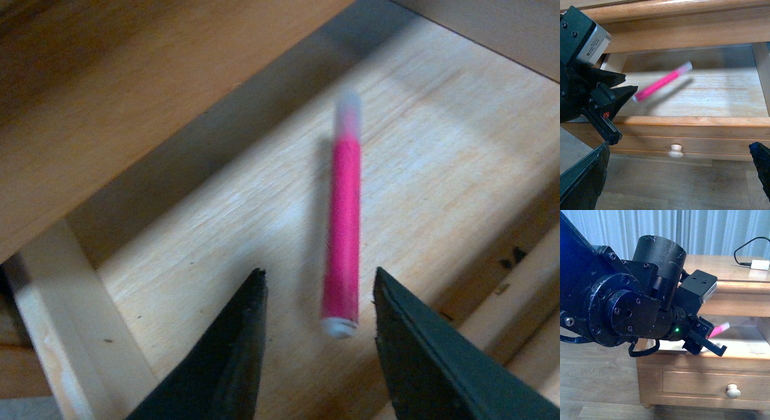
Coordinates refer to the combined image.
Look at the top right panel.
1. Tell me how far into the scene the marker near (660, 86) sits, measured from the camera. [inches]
13.6 in
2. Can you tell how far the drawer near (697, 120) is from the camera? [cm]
22.9 cm
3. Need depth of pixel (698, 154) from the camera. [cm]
32.0 cm
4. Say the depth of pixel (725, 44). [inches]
11.6 in
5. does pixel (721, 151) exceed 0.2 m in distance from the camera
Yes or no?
yes
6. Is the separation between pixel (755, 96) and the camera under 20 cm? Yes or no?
no
